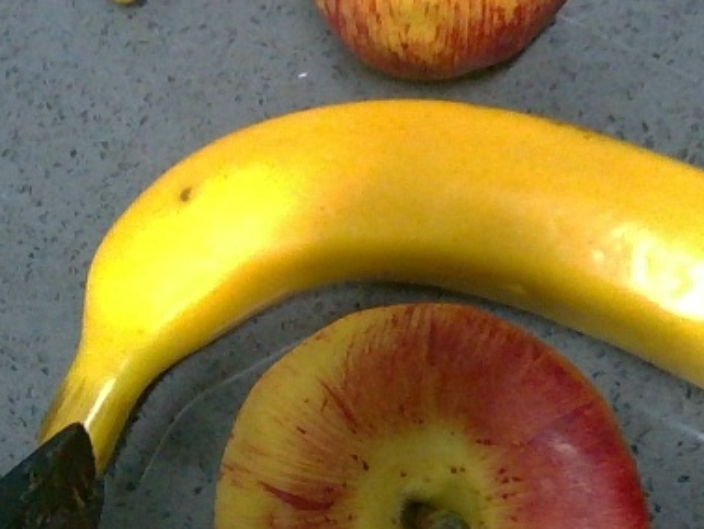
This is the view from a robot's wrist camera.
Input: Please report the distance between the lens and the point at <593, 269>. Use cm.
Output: Its depth is about 14.4 centimeters.
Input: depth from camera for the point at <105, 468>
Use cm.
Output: Estimated at 17.3 centimeters.
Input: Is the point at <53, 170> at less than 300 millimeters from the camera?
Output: Yes.
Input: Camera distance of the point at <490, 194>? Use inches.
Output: Roughly 5.8 inches.
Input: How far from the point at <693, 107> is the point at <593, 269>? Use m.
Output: Roughly 0.071 meters.
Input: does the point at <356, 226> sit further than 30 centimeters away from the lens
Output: No.
